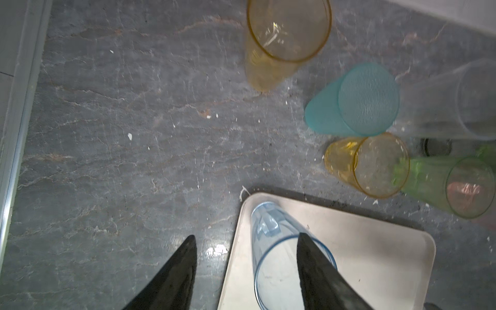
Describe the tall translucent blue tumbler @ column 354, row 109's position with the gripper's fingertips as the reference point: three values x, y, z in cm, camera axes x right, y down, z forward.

(12.6, -9.3, 10.9)

